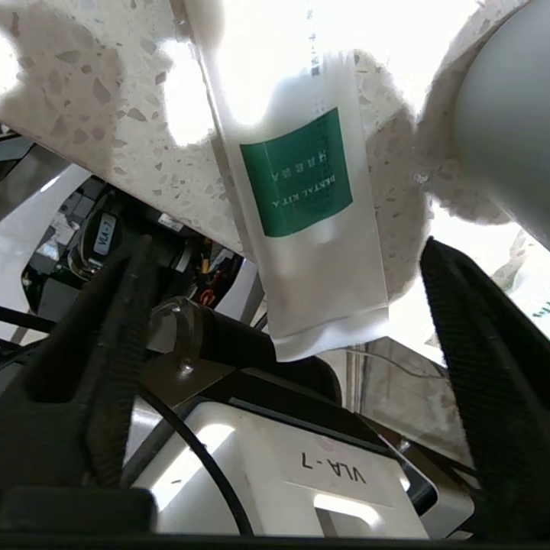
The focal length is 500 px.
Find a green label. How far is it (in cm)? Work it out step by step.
Position in the image: (304, 176)
Edge pixels: (252, 188), (345, 161)
Size in the image = √((345 − 252)² + (188 − 161)²) = 97 px
True size ≈ 2.6 cm
Depth = focal length × true size / size in the image = 500 × 2.6 / 97 = 13.4 cm
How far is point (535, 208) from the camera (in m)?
0.12
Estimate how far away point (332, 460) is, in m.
0.34
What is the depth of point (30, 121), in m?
0.12
